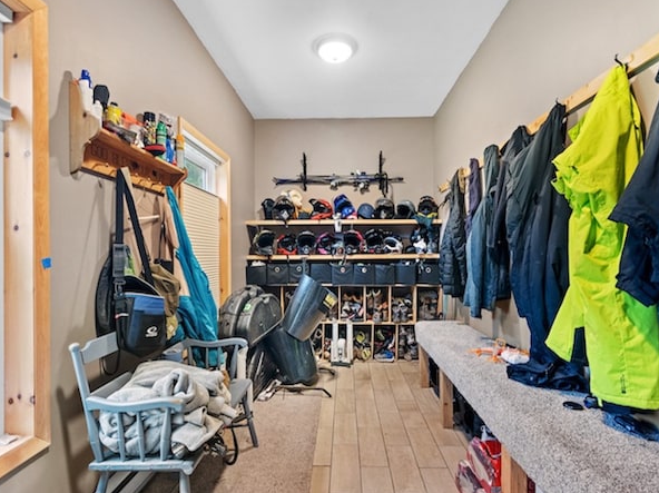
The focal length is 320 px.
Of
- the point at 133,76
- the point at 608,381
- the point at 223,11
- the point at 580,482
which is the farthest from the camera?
the point at 223,11

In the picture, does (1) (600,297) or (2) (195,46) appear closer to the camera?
(1) (600,297)

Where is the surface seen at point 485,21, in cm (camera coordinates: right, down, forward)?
(117, -167, 244)

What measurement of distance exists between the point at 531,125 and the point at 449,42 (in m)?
1.27

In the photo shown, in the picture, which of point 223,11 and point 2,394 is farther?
point 223,11

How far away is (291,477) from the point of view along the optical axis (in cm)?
179

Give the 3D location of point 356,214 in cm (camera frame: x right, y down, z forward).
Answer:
(34, -39, 395)

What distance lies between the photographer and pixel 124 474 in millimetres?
1564

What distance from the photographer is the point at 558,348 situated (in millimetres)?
1271

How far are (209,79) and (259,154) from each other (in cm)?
145

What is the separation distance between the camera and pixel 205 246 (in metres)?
2.89

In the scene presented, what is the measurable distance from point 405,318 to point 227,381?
7.47 ft

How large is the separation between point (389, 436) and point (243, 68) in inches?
132

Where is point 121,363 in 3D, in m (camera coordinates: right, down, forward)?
(-1.09, 0.61, 1.68)

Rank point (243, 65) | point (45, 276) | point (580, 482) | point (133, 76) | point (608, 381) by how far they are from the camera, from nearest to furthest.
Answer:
1. point (580, 482)
2. point (608, 381)
3. point (45, 276)
4. point (133, 76)
5. point (243, 65)

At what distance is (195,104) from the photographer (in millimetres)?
2600

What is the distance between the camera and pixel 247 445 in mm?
2089

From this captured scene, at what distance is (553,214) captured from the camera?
55.9 inches

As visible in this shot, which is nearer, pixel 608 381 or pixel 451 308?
pixel 608 381

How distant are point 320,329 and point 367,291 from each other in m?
0.75

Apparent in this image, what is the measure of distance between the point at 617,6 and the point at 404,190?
2.90 metres

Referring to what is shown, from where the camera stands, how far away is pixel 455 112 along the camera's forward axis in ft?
11.0

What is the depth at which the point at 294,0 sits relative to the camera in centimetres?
224
